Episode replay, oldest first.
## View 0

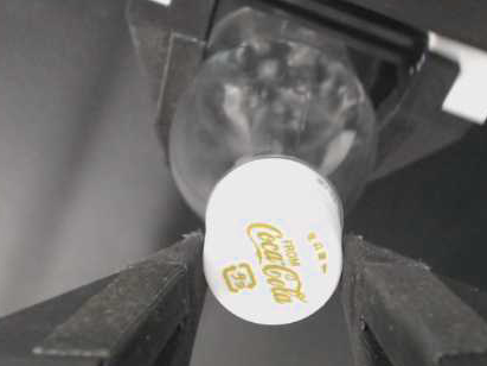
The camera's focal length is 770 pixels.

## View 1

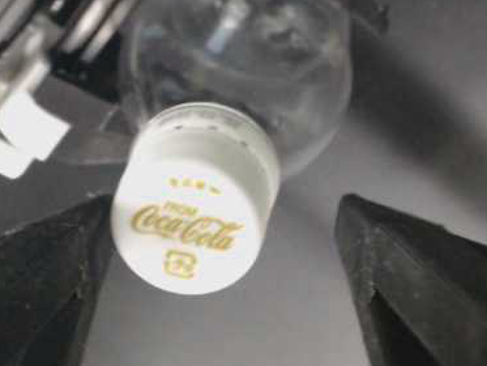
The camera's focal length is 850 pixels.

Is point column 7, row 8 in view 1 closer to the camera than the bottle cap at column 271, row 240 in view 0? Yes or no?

No

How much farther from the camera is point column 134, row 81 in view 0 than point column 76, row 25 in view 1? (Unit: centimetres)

10.0 centimeters

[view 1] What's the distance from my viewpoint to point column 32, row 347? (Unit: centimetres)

~12.5 centimeters

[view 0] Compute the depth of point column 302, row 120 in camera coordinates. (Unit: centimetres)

~22.4 centimeters

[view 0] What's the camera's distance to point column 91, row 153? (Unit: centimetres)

~36.8 centimeters

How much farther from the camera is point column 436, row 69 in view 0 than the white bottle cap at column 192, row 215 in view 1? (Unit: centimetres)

7.6 centimeters

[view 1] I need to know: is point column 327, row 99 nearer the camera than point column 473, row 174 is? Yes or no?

Yes

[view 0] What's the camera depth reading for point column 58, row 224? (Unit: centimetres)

~38.1 centimeters

